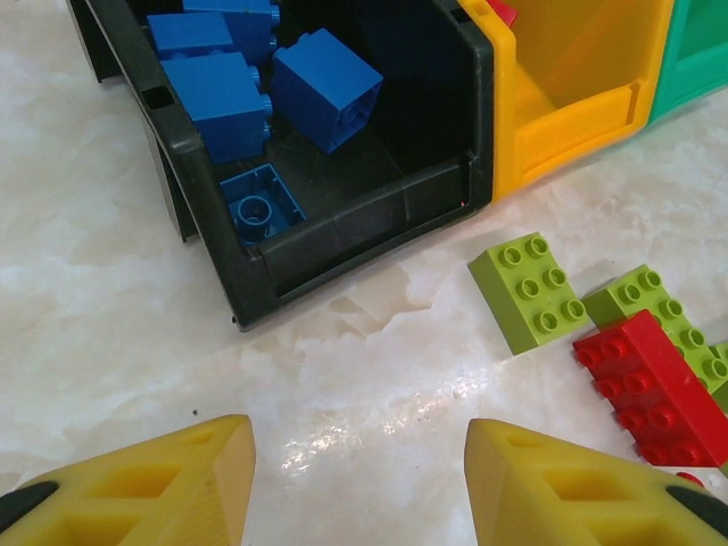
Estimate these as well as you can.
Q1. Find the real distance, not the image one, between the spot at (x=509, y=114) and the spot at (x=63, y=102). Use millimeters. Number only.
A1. 195

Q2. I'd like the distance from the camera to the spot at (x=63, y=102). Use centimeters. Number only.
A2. 19.9

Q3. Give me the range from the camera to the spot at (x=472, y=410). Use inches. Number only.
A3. 7.5

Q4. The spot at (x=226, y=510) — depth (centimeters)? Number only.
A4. 7.7

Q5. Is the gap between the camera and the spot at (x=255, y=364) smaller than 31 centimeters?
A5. yes

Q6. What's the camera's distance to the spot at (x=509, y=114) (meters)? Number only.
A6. 0.178

